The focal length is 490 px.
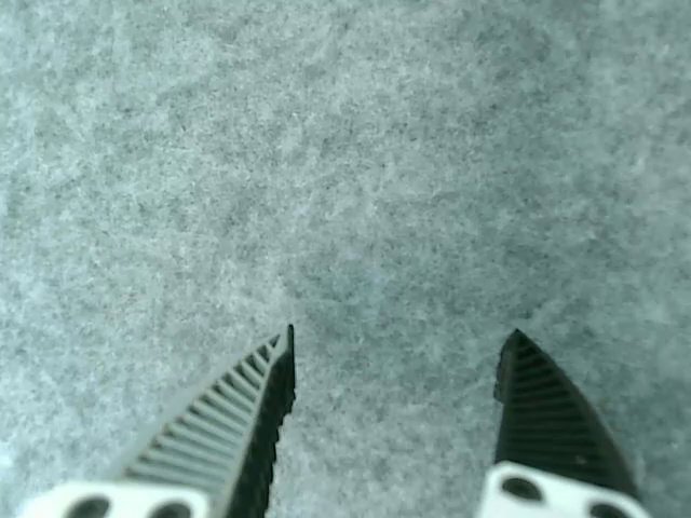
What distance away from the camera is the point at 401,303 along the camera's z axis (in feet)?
0.471

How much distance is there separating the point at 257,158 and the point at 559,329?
10.2cm

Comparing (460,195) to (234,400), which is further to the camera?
(460,195)

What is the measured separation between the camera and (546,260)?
14.1 centimetres

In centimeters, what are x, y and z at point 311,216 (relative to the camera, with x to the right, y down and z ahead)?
(-1.0, -1.3, 14.6)

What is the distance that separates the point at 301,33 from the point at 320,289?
78 millimetres

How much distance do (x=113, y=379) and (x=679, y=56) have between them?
0.193 m

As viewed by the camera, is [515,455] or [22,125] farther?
[22,125]

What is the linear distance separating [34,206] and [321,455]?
0.117 meters

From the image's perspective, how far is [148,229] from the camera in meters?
0.150

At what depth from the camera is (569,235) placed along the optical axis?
0.141m

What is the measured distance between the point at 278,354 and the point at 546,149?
0.318 ft

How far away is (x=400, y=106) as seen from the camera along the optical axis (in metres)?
0.147

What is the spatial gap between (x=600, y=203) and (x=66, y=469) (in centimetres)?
17.8

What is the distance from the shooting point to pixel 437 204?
14.4 centimetres

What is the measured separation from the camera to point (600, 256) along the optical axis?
140 mm

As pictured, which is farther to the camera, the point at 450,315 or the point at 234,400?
the point at 450,315

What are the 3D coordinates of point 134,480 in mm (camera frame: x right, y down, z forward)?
(-33, 35, 77)

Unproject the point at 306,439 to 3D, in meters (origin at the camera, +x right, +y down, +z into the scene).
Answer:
(-0.011, 0.053, 0.144)

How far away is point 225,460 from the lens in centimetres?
8.2

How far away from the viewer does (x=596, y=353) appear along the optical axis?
5.47 inches
